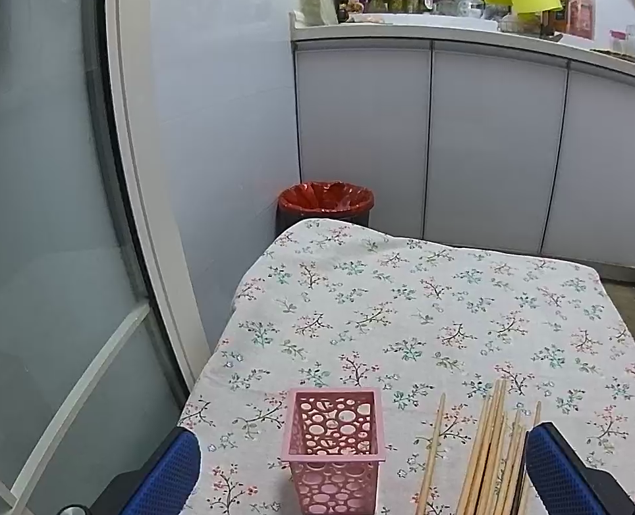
Query: Farther one, the spot at (568,185) or the spot at (547,282)? Answer in a sentence.
Result: Out of the spot at (568,185) and the spot at (547,282), the one further from the camera is the spot at (568,185).
Query: Any idea how far the spot at (332,375) is from the spot at (215,317) in mm? Answer in a sentence.
Result: Measured point to point, the spot at (332,375) and the spot at (215,317) are 409 mm apart.
Query: What distance separates the spot at (504,118) from the camera in mm? Answer in a sentence.
Result: In this image, the depth of the spot at (504,118) is roughly 1028 mm.
Query: distance the spot at (572,241) and the spot at (547,282)
Answer in mm. Answer in a sentence.
Result: The actual distance between the spot at (572,241) and the spot at (547,282) is close to 672 mm.
Query: Tell me how far into the scene the spot at (572,241) sits, measured from the camera. Answer in mm. Answer in a sentence.
Result: The distance between the lens and the spot at (572,241) is 1124 mm.
Query: How far away from the viewer does the spot at (112,445) sit in mm? Answer in a sentence.
Result: Judging by eye, the spot at (112,445) is 334 mm from the camera.
